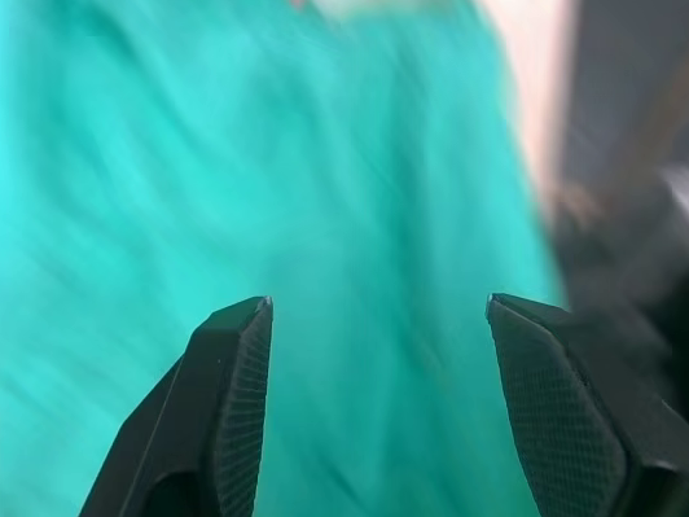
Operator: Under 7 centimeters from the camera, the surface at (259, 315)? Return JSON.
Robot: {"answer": false}
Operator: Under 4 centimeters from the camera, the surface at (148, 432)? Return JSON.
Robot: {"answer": false}
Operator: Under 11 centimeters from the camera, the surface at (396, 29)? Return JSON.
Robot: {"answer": false}
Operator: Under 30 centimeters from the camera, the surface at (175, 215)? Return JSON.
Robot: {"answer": true}
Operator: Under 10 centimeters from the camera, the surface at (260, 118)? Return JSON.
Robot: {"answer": false}
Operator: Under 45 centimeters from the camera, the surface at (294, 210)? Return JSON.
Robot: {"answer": true}
